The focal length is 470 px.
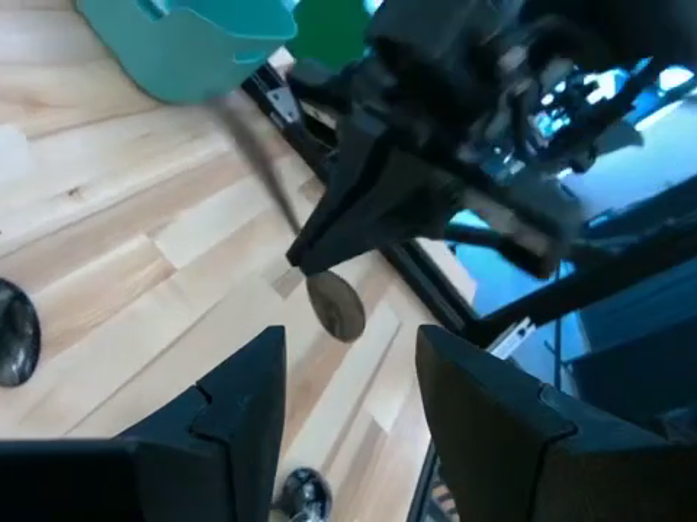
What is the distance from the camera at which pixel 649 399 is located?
274.7 cm

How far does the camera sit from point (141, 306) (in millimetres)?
361

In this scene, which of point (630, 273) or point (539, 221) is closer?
point (539, 221)

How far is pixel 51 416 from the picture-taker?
0.278 m

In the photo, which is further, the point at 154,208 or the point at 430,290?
the point at 430,290

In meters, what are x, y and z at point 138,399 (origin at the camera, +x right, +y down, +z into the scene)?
(-0.150, 0.100, 0.324)

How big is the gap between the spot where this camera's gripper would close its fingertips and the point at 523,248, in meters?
0.148

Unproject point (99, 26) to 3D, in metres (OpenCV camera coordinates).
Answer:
(-0.256, -0.241, 0.462)

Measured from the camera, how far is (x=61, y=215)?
1.149ft

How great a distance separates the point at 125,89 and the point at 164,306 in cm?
24.8

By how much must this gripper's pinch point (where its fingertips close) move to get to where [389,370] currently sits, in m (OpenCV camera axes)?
(0.046, 0.107, 0.438)

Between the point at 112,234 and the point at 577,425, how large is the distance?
0.386 metres

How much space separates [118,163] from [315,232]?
278mm

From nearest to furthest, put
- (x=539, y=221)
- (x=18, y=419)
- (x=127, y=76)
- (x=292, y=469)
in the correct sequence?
(x=539, y=221) < (x=18, y=419) < (x=292, y=469) < (x=127, y=76)

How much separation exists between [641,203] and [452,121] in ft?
14.827

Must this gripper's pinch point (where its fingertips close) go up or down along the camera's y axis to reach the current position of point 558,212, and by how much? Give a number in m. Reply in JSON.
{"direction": "up", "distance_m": 0.040}

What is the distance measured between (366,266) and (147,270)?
30.8 centimetres

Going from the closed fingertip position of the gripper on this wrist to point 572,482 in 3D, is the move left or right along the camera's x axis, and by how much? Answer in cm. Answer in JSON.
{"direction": "right", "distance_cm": 2.5}

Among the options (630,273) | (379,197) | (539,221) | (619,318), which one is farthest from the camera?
(619,318)

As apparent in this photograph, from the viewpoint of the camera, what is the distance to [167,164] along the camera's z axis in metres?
0.458

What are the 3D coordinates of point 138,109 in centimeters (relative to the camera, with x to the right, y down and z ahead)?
(-21.6, -15.6, 46.8)

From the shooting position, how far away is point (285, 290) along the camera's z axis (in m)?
0.490

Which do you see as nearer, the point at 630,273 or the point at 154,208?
the point at 154,208

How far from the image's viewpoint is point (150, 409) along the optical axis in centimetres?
32.7

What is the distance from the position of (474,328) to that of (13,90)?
0.600 m

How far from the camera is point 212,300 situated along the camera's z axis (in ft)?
1.362

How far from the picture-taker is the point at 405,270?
66.9cm
